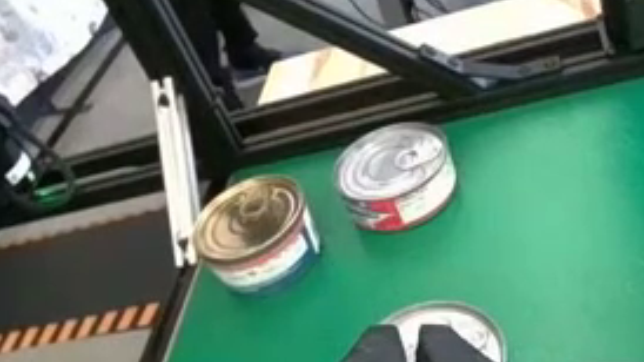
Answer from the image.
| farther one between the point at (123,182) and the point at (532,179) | The point at (123,182). |
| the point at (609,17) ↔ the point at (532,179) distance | 5.6 inches. |
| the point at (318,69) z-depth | 30.1 inches. |
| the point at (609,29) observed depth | 22.4 inches. |
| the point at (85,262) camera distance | 85.1 inches. |
